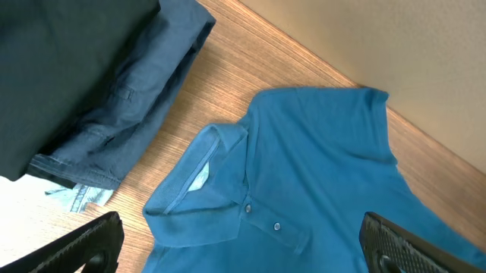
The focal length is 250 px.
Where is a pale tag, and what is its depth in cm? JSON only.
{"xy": [199, 178], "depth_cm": 35.9}
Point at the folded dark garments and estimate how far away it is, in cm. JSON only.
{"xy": [76, 76], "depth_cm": 21.0}
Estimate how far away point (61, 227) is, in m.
0.305
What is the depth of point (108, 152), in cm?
26.7
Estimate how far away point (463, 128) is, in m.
0.462
